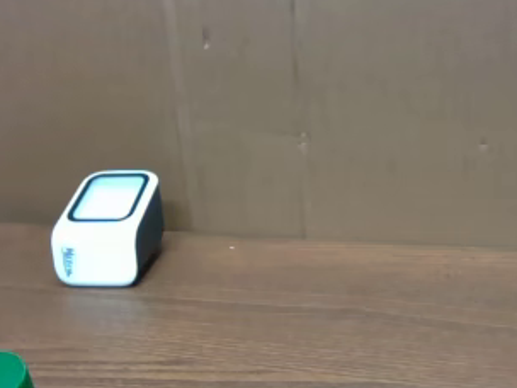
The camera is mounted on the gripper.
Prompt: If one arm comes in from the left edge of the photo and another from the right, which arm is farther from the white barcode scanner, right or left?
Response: Right.

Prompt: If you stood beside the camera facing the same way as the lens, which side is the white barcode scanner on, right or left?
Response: Left.

